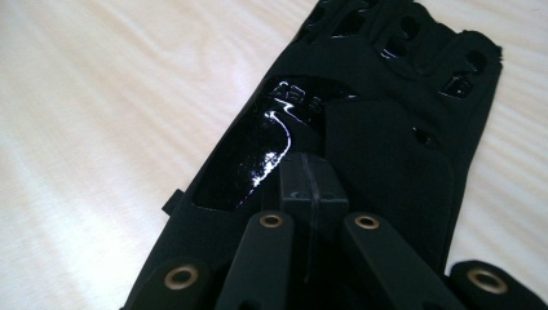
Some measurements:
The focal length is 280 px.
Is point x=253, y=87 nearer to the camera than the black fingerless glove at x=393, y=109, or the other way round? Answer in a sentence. Of the two, the black fingerless glove at x=393, y=109 and point x=253, y=87, the one nearest the camera is the black fingerless glove at x=393, y=109.
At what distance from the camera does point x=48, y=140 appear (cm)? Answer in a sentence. Point x=48, y=140 is at a depth of 13.8 cm.
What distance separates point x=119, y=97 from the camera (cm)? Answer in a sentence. Relative to the camera, point x=119, y=97 sits at a depth of 14.6 cm.
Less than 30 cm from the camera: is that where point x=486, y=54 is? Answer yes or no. yes
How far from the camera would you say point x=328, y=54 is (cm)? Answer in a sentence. From where the picture was taken, point x=328, y=54 is about 13.4 cm away.
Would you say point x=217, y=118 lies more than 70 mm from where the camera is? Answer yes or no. yes
